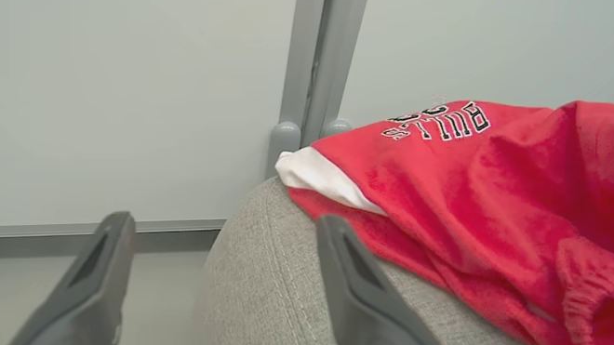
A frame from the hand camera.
[request] Distance of the surface at (574,266) from the lens?
[a] 82 mm
[b] 180 mm
[reply] b
[request] what depth is the surface at (67,55) at
[a] 97 mm
[b] 283 mm
[c] 166 mm
[d] 484 mm
[reply] d
[request] Please tell me whether the surface at (449,226) or the surface at (206,37) is farther from the camera.
[a] the surface at (206,37)
[b] the surface at (449,226)
[reply] a
[request] I'd like the distance from the camera to the surface at (23,300).
[a] 2489 mm
[b] 267 mm
[c] 1183 mm
[d] 562 mm
[reply] d
